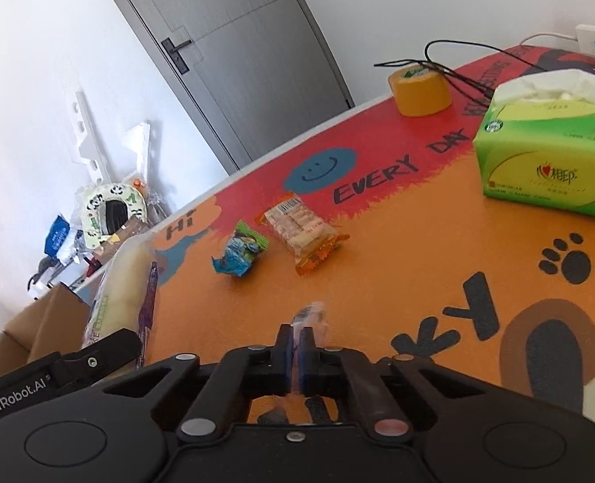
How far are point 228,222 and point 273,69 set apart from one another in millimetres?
1592

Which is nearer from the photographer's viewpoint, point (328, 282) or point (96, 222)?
point (328, 282)

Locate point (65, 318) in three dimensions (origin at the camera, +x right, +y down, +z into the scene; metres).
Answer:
(-0.219, 0.070, 0.248)

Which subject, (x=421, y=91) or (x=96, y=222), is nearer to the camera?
(x=421, y=91)

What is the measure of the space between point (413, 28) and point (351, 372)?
44.36 inches

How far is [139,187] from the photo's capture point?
5.106ft

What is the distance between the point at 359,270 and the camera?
0.249 meters

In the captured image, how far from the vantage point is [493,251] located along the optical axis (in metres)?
0.203

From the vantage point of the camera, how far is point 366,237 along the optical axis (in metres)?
0.272

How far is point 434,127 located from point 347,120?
0.156 meters

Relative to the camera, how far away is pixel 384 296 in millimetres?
222

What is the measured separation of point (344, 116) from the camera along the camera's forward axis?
1.616 ft

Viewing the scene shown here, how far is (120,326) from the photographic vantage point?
0.532 ft

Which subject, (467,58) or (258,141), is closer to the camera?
(467,58)

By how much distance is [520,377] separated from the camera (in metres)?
0.137

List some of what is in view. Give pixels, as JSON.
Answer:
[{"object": "small clear snack wrapper", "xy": [309, 315]}]

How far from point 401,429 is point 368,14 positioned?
1.376m

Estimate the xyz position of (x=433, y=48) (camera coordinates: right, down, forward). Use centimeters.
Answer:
(42.2, -60.8, 84.1)
